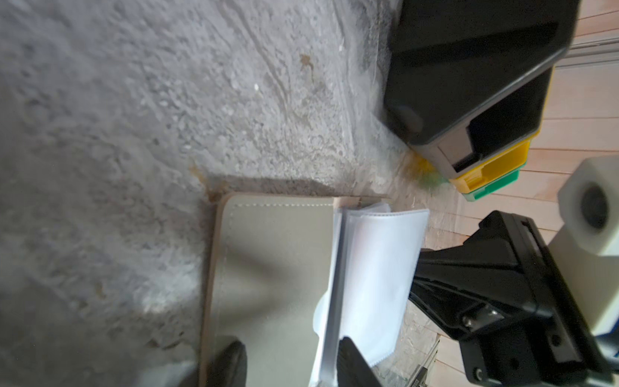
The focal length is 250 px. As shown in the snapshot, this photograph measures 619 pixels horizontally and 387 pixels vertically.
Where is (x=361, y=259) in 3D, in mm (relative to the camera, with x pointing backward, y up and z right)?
(-134, -33, 27)

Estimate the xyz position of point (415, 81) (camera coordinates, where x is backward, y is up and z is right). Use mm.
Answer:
(-157, 61, 61)

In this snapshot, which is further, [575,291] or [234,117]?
[575,291]

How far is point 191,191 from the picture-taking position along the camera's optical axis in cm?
7.1

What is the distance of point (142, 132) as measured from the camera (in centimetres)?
5.9

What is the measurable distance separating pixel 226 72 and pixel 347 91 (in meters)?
0.07

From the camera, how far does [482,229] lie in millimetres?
202

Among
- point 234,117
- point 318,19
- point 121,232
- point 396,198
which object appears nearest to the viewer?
point 121,232

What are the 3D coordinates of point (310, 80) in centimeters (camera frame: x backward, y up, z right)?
(-10.8, 4.4, 0.0)

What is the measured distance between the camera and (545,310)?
0.15 m

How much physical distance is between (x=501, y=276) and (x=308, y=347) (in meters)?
0.12

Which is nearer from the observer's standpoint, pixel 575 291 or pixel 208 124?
pixel 208 124

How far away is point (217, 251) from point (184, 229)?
0.041ft

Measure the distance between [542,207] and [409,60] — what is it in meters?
0.75

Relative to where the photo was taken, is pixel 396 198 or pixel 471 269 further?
pixel 396 198

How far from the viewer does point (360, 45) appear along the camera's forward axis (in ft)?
0.45

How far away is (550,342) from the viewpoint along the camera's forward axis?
5.77 inches

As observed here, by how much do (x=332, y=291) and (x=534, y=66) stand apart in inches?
5.15

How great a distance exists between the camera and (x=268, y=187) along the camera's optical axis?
3.79 inches

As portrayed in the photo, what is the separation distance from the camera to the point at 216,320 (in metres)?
0.08

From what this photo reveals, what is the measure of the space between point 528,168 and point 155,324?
0.90 meters

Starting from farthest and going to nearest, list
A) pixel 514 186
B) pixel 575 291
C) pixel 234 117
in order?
1. pixel 514 186
2. pixel 575 291
3. pixel 234 117

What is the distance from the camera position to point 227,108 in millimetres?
78
